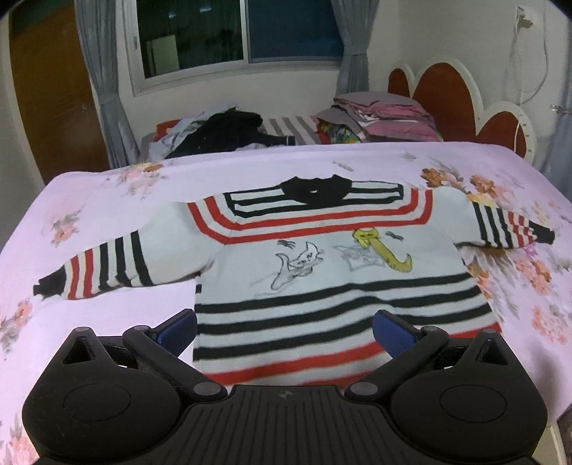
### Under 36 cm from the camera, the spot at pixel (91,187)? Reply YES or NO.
NO

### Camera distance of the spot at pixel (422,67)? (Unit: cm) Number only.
129.8

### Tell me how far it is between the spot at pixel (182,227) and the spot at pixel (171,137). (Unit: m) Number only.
1.078

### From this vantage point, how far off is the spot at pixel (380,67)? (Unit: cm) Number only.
166.0

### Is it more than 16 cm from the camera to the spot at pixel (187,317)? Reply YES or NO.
NO

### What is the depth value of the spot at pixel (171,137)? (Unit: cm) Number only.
124.9

